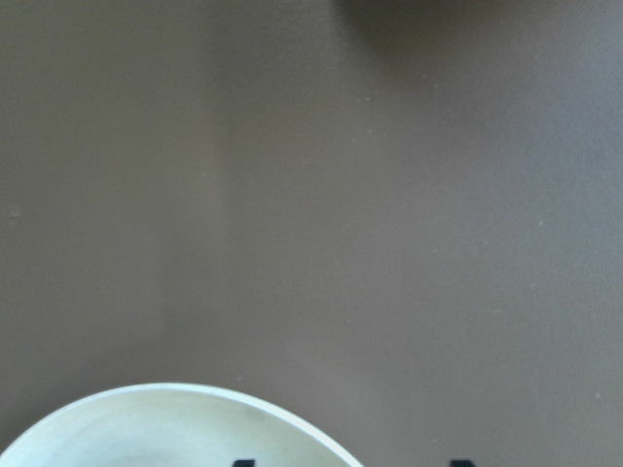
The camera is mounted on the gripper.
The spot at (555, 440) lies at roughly 0.181 metres from the camera.
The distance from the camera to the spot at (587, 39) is 0.179 metres.
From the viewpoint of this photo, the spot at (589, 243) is 0.177 metres away.
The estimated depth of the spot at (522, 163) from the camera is 0.182 metres.
